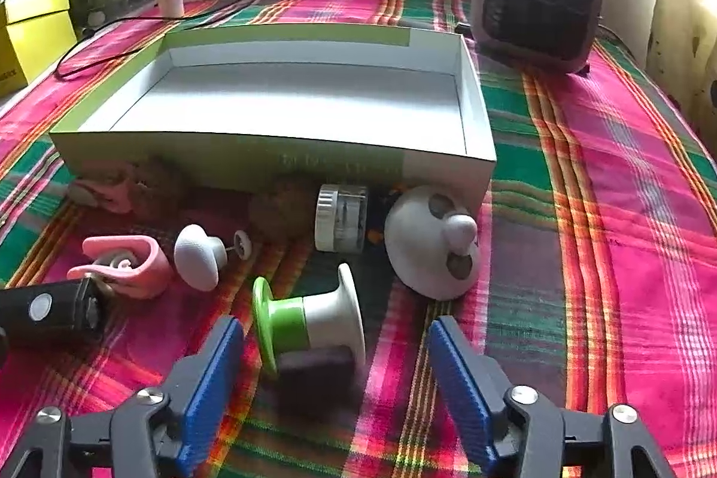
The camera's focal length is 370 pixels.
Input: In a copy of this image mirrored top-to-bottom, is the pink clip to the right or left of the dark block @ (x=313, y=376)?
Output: Left
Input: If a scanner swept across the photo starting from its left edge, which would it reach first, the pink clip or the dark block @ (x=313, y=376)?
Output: The pink clip
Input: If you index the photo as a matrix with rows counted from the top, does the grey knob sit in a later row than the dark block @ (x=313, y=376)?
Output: No
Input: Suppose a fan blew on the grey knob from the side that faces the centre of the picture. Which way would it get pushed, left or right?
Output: Left
